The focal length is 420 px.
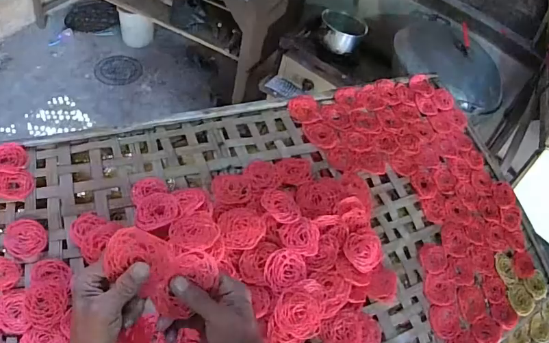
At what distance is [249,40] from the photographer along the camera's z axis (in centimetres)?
147.4

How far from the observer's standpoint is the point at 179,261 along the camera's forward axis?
390 millimetres

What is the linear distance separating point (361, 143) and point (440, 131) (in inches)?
8.15

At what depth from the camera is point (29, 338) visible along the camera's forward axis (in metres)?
0.450

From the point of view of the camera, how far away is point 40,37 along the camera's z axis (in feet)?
6.524

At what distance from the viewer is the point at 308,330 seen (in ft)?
1.800

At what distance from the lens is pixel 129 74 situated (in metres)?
1.975

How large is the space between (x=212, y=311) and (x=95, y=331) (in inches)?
4.33

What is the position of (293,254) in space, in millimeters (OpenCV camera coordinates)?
(31, 118, 598)

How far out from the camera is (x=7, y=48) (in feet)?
6.255

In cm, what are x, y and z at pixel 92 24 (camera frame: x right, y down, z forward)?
(-101.4, -83.4, 211.4)

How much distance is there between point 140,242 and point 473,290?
0.570m

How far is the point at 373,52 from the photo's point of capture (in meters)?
1.544

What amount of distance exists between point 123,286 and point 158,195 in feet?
0.893

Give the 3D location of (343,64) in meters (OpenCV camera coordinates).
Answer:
(0.272, -0.384, 1.531)

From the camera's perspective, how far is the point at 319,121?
2.635 feet
